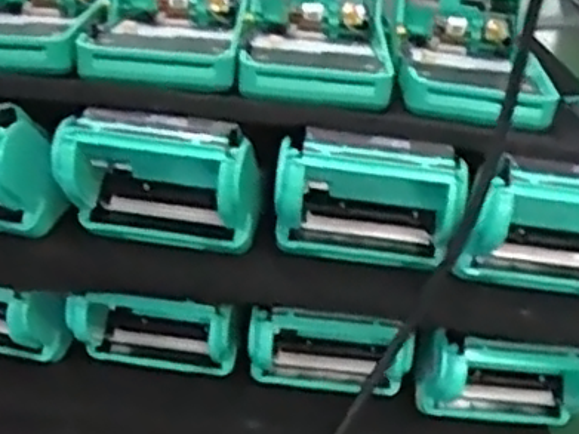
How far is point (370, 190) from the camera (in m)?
0.356
